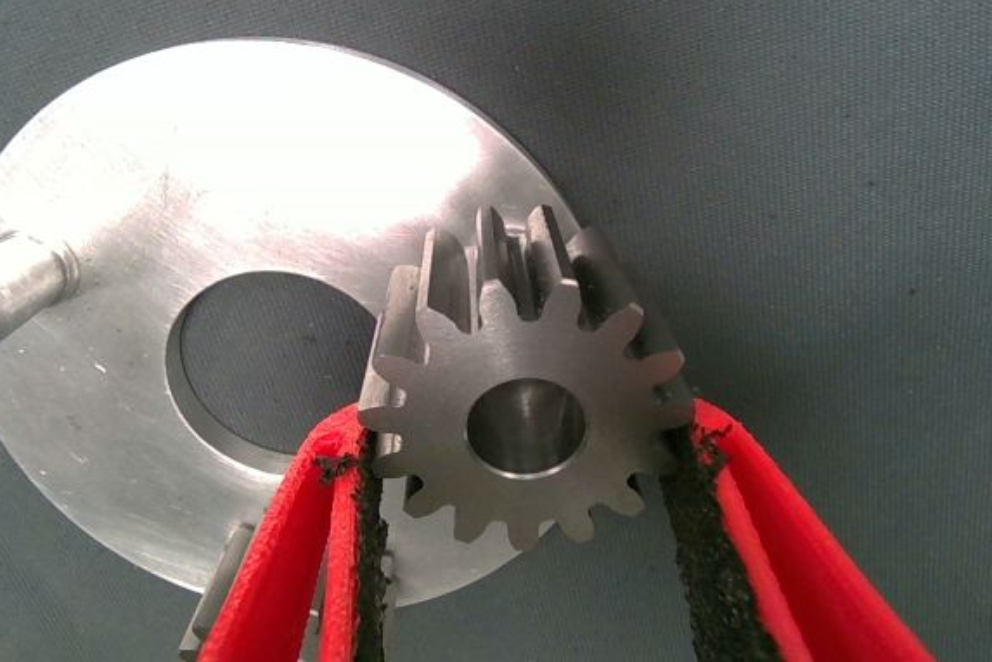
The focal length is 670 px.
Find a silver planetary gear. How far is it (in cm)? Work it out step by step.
Position in the image: (476, 415)
Endpoints: (382, 476), (638, 300)
Size in pixels = sqrt((638 - 382)^2 + (476 - 300)^2) = 311 px
True size: about 3.8 cm
Distance = focal length * true size / size in pixels = 670 * 3.8 / 311 = 8.2 cm
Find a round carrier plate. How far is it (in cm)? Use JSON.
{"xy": [196, 167], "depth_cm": 12.0}
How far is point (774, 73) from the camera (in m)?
0.118
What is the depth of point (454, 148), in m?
0.117
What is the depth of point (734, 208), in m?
0.128
